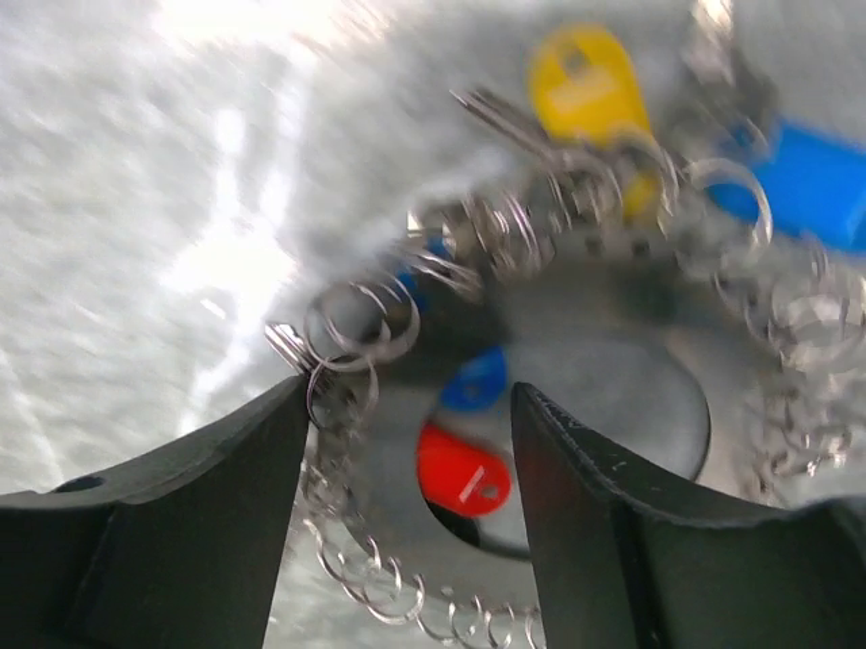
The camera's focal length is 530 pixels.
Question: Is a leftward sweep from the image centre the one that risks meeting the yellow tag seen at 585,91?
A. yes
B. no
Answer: B. no

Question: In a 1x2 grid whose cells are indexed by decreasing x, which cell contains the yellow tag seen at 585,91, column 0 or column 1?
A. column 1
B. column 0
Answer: B. column 0

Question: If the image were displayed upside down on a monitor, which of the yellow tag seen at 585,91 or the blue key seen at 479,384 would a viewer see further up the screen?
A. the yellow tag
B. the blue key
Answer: B. the blue key

